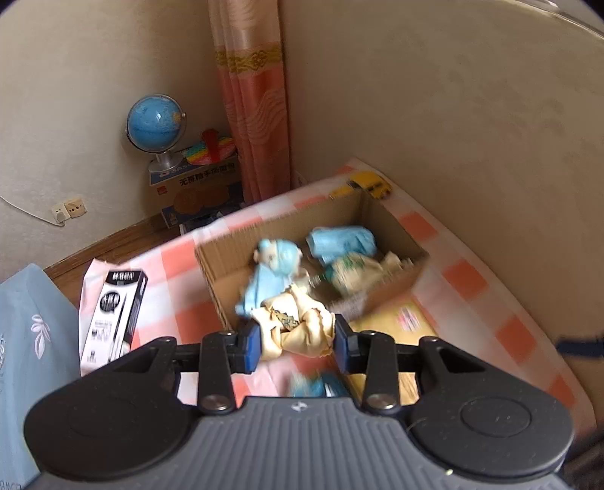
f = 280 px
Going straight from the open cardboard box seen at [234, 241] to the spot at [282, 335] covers 0.211 meters.
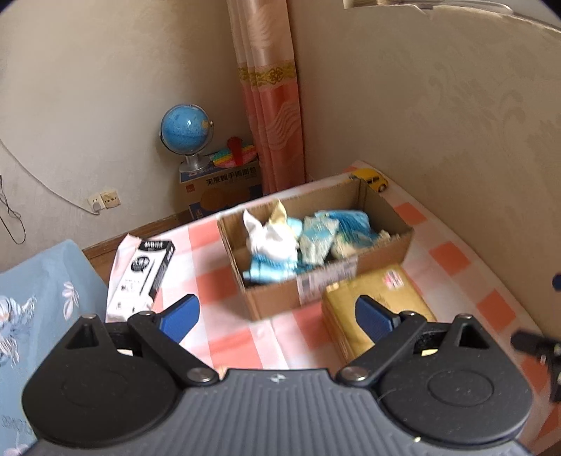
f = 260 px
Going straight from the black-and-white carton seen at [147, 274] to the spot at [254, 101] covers 0.642 meters.
